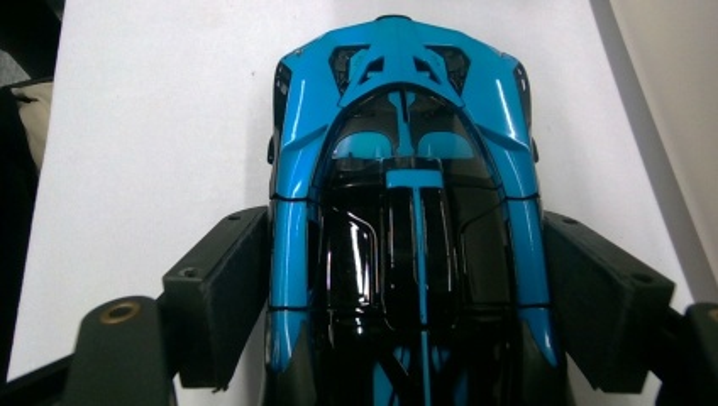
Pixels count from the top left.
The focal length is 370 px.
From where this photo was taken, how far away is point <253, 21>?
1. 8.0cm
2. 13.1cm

2. 13.1cm

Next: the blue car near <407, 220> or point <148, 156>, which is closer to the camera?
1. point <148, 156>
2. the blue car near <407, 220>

2. the blue car near <407, 220>

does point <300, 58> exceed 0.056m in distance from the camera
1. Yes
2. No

1. Yes

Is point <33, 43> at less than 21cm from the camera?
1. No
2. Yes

1. No

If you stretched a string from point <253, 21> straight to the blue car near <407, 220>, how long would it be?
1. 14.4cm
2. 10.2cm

2. 10.2cm

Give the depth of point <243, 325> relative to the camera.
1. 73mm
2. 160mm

1. 73mm

